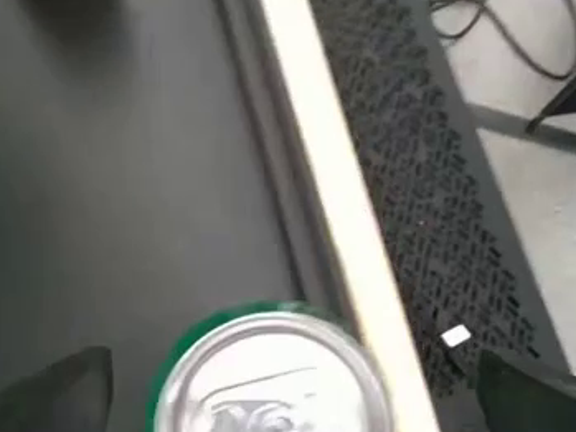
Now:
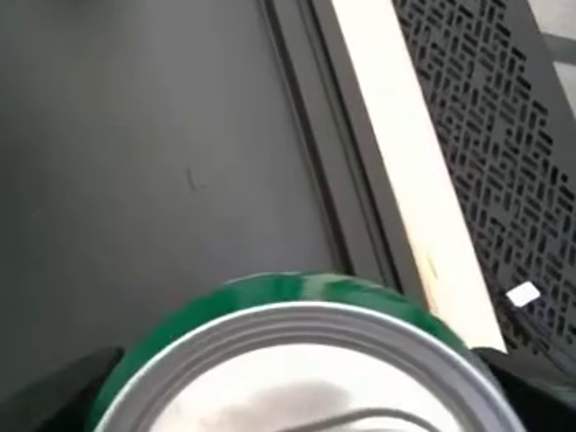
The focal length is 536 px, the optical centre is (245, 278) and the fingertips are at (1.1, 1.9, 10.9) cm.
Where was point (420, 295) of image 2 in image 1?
[354, 327]
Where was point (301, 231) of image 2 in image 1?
[266, 281]
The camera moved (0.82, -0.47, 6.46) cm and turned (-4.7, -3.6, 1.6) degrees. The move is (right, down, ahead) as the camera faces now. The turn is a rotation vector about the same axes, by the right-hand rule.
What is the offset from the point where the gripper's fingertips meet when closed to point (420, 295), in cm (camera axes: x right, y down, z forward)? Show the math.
Match in image 1: (354, 327)
Lens distortion: small
Corrected for the turn = (354, 327) rotated by (4.7, 3.6, -1.6) degrees = (390, 280)
Shift in x = 390 - 420 = -30 px
Pixels from centre = 390 - 245 = 145 px
Depth = (focal length * move right - pixels from centre * move ahead) / shift = (536 * 0.82 - 145 * 6.46) / (-30) = (439.52 - 936.7) / (-30) = -497.18 / (-30) = 16.6 cm
Right of the camera = (x - centre x) * depth / focal length = (420 - 245) * 16.6 / 536 = 5.4 cm
Down from the camera = (y - centre y) * depth / focal length = (295 - 278) * 16.6 / 536 = 0.5 cm
From the fingertips = (right, down, depth) - fingertips = (5.4, 0.5, 16.6) - (1.1, 1.9, 10.9) = (4.3, -1.4, 5.7) cm
Would the fingertips close on that exact spot? no
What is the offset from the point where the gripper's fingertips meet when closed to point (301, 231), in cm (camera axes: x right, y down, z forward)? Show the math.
Match in image 1: (266, 281)
Lens distortion: small
Corrected for the turn = (266, 281) rotated by (4.7, 3.6, -1.6) degrees = (299, 236)
Shift in y = 236 - 231 = 5 px, too small to triangulate
Depth by eye: about 19.1 cm
Right of the camera = (x - centre x) * depth / focal length = (301 - 245) * 19.1 / 536 = 2.0 cm
Down from the camera = (y - centre y) * depth / focal length = (231 - 278) * 19.1 / 536 = -1.7 cm
From the fingertips = (right, down, depth) - fingertips = (2.0, -1.7, 19.1) - (1.1, 1.9, 10.9) = (0.9, -3.6, 8.2) cm
Would the fingertips close on that exact spot? no
